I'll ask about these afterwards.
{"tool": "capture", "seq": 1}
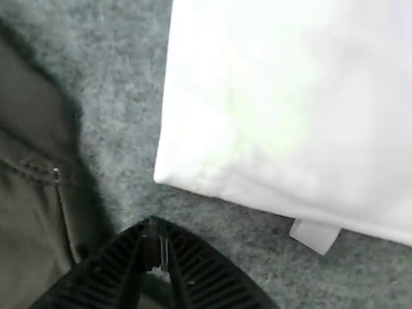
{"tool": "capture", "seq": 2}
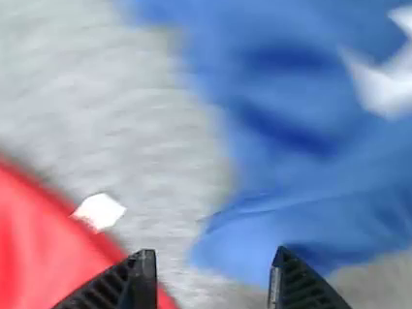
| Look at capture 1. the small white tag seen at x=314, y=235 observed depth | 114 mm |
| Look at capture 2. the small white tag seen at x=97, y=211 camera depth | 221 mm |
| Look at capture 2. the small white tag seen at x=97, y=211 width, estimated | 20 mm |
